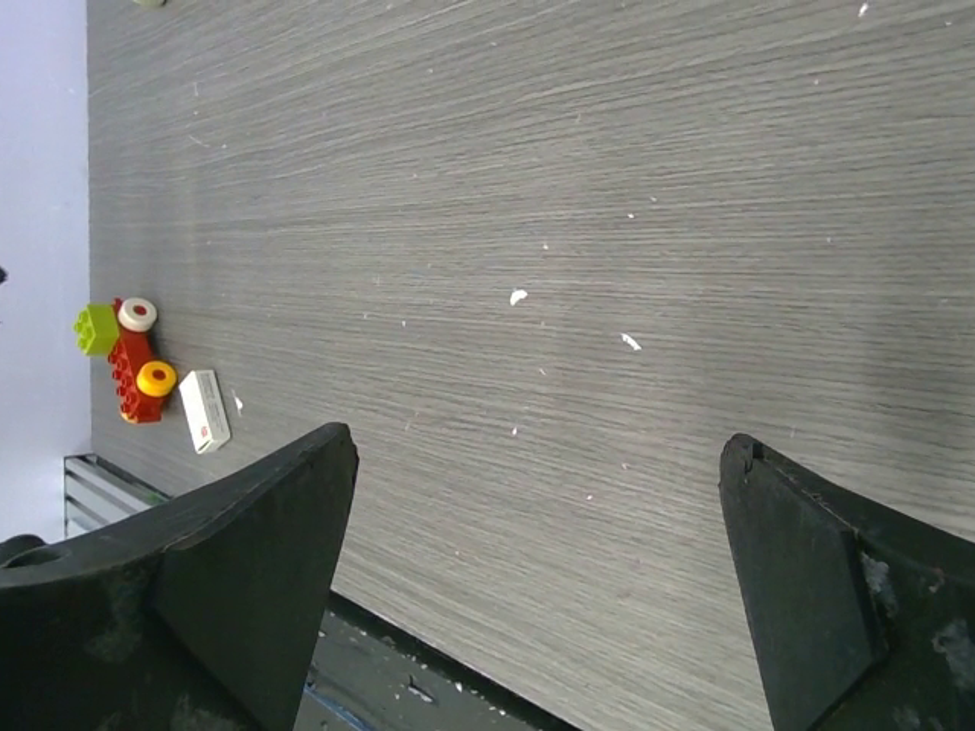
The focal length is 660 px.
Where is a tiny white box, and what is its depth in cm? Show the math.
Position in the image: (200, 392)
Edges: (194, 372), (215, 450)
Apparent span = √((215 - 194)² + (450 - 372)²) = 81 px
Physical span ≈ 6.0 cm
Depth = focal length × physical span / apparent span = 660 × 6.0 / 81 = 48.9 cm
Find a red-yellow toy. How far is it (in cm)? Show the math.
Position in the image: (110, 326)
Edges: (110, 305), (147, 422)
Apparent span = √((147 - 110)² + (422 - 305)²) = 123 px
Physical span ≈ 10.5 cm
Depth = focal length × physical span / apparent span = 660 × 10.5 / 123 = 56.3 cm
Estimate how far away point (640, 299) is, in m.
0.27
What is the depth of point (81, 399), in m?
0.74
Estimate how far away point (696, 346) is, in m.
0.25
